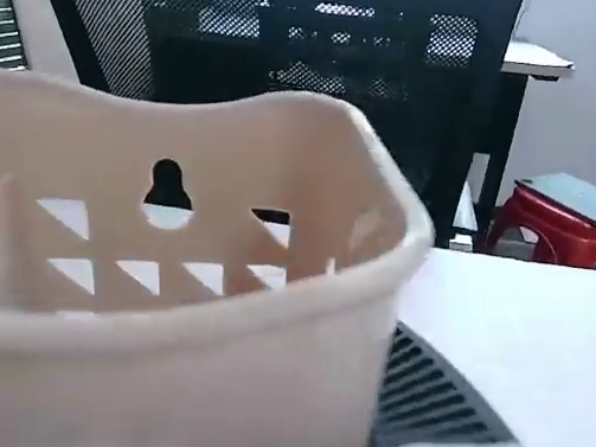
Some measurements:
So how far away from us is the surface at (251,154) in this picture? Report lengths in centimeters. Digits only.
15.5
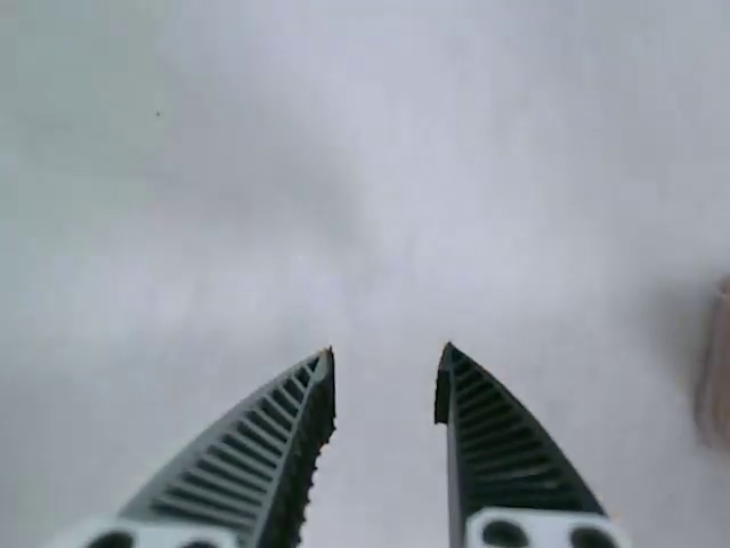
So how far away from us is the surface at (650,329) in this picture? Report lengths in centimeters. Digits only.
16.8
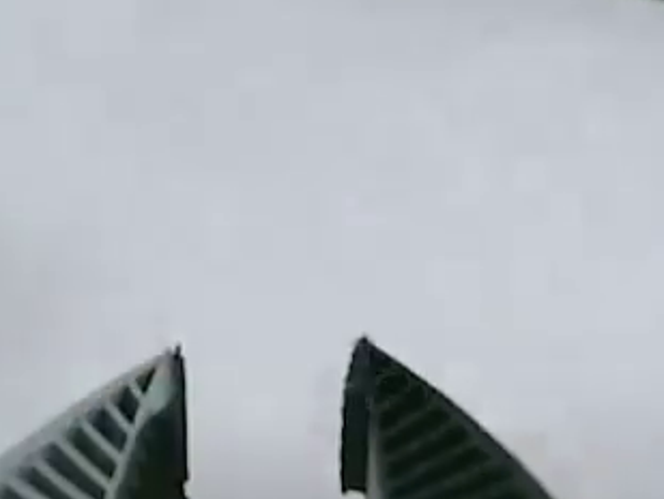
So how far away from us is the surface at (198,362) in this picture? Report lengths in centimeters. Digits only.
21.7
